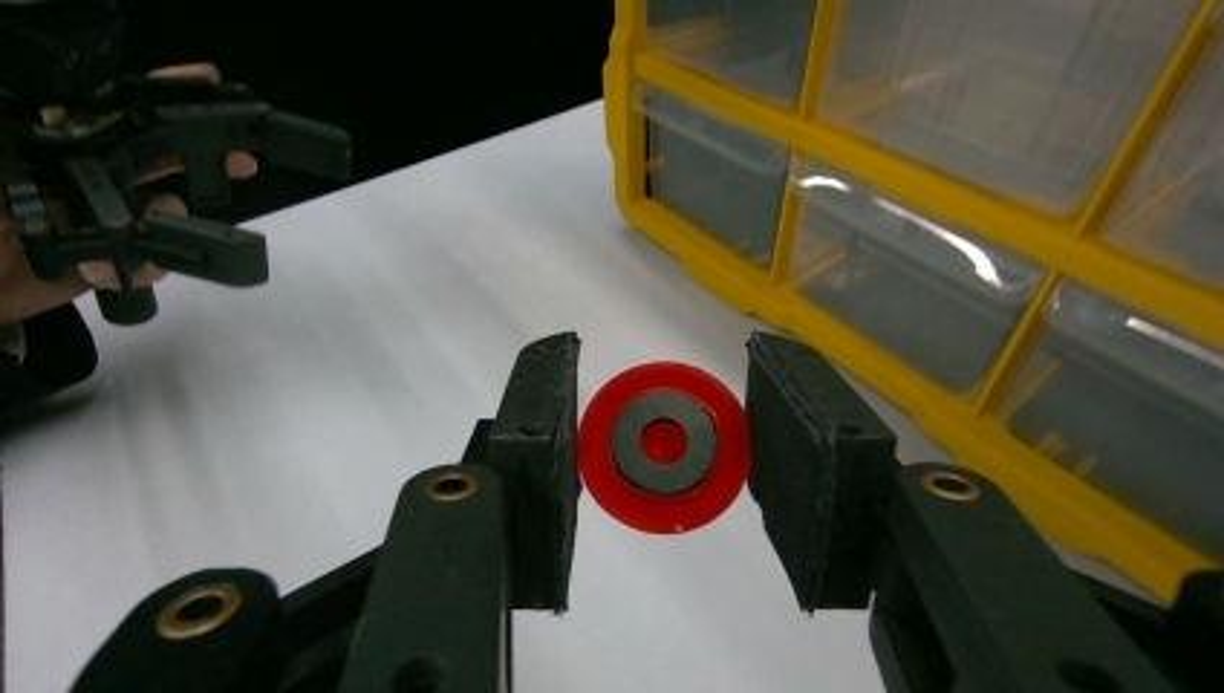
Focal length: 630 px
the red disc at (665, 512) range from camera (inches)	3.4
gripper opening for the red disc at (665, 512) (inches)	0.9
